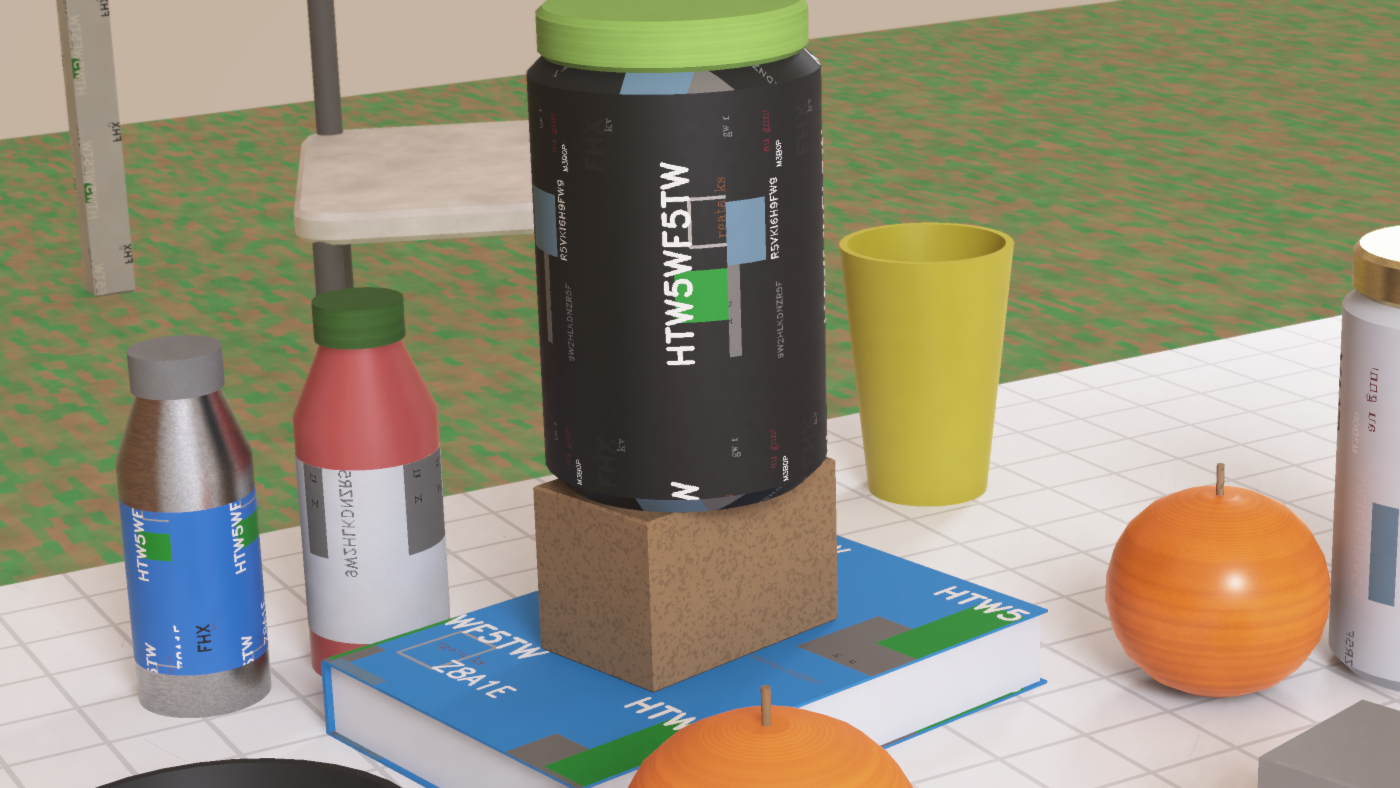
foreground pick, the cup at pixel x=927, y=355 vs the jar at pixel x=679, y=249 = the jar
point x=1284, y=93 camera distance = 5.34 metres
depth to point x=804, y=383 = 0.80 metres
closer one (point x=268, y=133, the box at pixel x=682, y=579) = the box at pixel x=682, y=579
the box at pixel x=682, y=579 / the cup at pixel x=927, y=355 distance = 0.24 metres
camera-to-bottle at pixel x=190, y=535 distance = 0.85 metres
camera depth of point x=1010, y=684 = 0.86 metres
